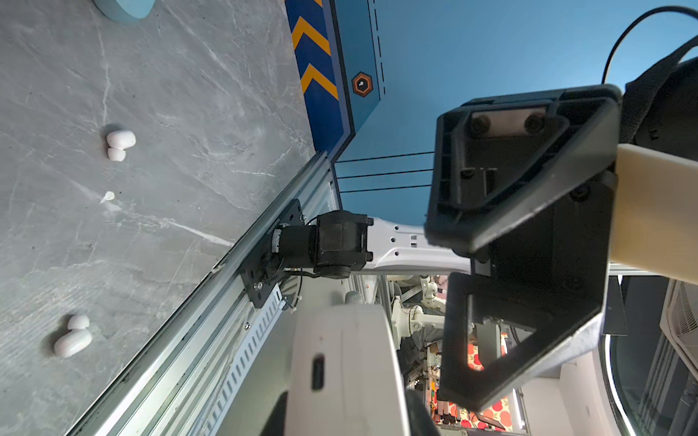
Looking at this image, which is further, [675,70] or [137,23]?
[137,23]

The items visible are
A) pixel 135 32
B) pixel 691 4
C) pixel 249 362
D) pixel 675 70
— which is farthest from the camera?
pixel 691 4

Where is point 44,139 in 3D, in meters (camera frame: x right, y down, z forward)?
(-0.207, -0.050, 0.233)

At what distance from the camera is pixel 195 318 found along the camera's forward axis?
0.371m

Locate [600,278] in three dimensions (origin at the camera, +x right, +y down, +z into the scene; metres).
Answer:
(0.107, 0.024, 0.146)

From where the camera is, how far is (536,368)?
0.417 ft

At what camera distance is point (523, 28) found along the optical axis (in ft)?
2.015

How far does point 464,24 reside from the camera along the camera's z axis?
0.630m

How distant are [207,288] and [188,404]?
0.110m

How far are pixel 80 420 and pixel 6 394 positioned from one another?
59mm

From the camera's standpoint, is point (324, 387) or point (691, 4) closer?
point (324, 387)

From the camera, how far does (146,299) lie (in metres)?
0.310

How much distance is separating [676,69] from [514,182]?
0.154 metres

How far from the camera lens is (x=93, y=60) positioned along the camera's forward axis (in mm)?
269

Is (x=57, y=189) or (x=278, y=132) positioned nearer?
(x=57, y=189)

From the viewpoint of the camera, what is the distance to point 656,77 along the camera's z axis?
0.602 ft

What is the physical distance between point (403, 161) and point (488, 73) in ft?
0.758

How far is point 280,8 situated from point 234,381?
0.554 metres

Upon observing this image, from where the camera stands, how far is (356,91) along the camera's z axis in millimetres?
718

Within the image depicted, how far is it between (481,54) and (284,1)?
0.375m

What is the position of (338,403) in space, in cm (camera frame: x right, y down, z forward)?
(-0.2, 3.5, 7.0)

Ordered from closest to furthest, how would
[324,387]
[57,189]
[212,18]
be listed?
[324,387], [57,189], [212,18]

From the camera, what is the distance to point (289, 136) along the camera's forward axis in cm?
60.6
